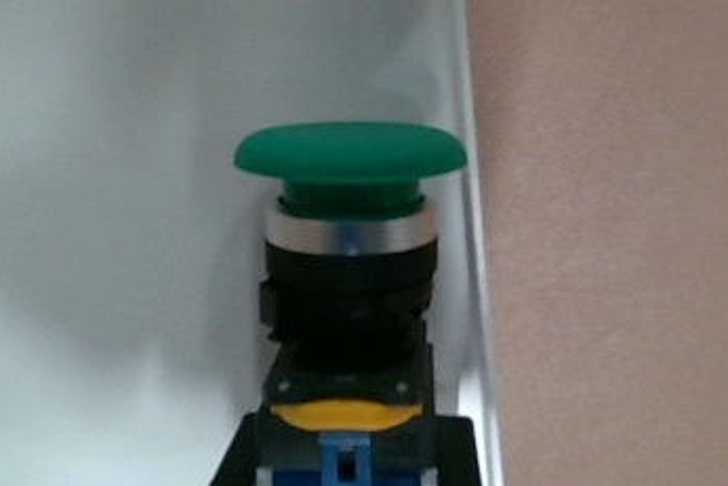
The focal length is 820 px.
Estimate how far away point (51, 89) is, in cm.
16.5
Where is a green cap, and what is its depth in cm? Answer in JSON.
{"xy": [341, 169], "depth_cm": 12.3}
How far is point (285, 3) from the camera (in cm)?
16.4
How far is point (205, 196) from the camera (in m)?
0.17
